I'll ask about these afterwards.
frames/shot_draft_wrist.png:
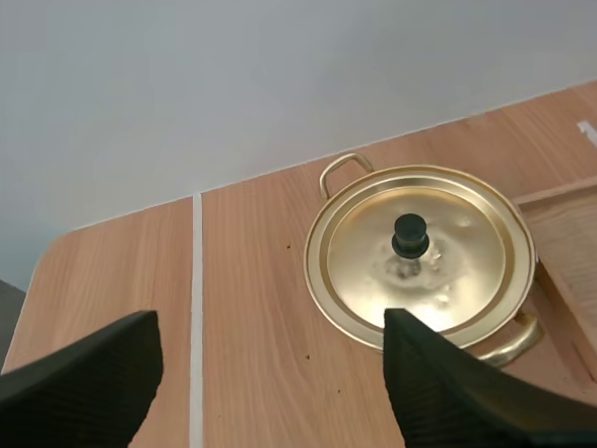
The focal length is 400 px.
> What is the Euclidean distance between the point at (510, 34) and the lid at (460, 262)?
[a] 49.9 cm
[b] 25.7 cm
[b]
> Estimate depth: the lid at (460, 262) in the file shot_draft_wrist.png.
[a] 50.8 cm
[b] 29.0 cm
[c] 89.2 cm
[b]
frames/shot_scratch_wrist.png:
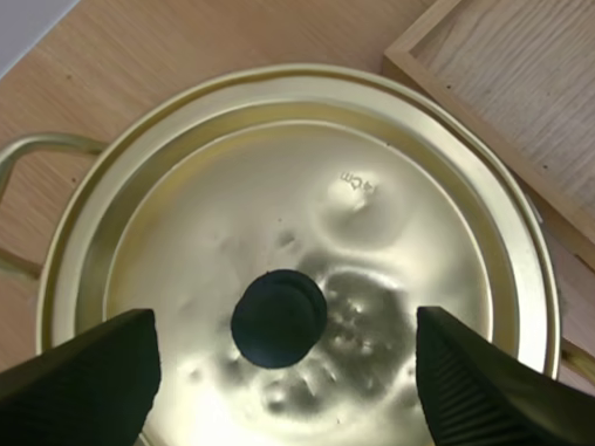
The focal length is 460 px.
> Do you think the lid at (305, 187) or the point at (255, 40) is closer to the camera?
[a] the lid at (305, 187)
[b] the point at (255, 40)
[a]
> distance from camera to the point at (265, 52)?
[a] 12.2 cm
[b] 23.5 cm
[b]
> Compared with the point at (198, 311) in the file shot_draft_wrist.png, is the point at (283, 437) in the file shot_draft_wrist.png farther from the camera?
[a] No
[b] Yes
[a]
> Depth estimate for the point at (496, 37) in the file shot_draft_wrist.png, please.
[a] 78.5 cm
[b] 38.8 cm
[b]
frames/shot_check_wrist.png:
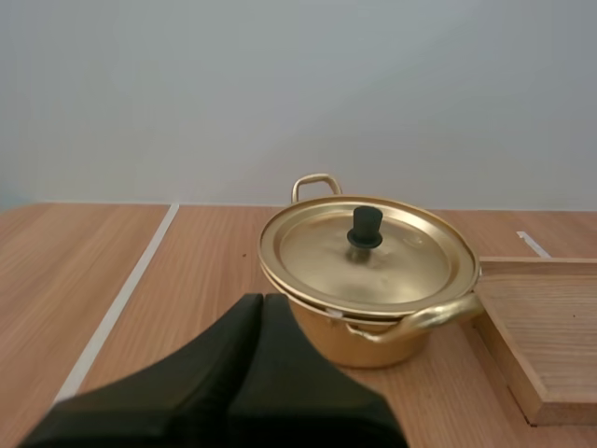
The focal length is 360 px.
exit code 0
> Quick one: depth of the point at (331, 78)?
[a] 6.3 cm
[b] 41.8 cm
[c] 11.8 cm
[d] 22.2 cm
[b]
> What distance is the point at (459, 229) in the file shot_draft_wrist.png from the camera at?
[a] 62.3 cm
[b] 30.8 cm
[b]
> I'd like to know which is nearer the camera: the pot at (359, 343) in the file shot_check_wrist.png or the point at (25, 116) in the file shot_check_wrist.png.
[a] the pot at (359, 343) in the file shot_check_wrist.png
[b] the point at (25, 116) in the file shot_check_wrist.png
[a]
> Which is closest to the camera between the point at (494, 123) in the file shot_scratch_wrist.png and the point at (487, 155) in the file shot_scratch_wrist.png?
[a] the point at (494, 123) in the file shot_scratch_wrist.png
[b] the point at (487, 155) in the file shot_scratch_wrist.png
[b]
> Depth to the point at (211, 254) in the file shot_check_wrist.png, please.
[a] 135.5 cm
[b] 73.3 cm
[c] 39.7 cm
[c]
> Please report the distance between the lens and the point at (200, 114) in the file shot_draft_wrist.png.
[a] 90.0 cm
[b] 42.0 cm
[b]
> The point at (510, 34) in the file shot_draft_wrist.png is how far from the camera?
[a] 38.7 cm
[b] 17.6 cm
[a]
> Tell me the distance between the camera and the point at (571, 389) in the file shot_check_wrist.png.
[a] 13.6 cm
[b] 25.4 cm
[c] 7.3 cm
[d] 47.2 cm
[b]
